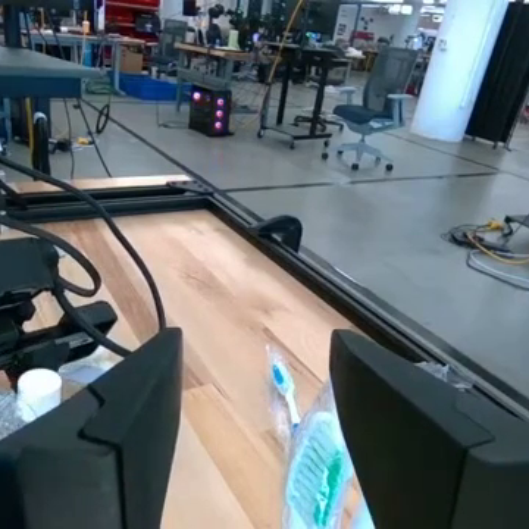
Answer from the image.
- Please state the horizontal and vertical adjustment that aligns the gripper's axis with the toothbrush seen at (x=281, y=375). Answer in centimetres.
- Move the gripper 4.8 cm right and 17.5 cm down.
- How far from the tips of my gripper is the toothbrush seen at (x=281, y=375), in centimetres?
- I estimate 31.1 cm.
